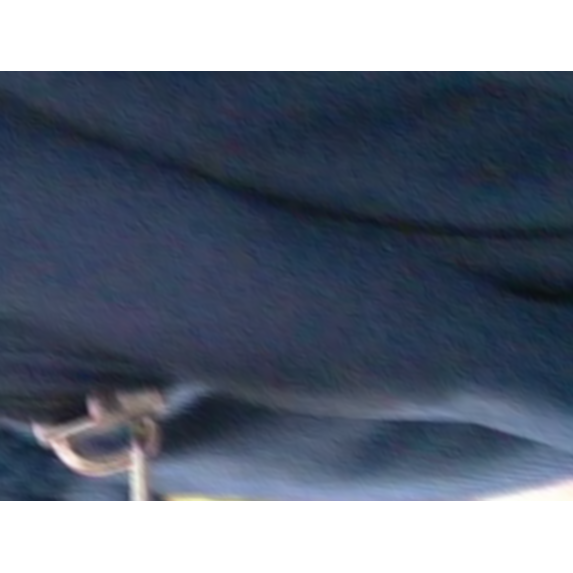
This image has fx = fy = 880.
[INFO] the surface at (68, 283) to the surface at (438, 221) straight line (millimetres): 52
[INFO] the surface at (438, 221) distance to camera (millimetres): 126
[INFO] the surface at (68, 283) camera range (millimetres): 114
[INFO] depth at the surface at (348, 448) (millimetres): 134
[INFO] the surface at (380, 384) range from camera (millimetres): 115
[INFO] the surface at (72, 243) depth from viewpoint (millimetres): 115
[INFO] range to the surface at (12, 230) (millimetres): 115
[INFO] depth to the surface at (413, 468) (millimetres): 136
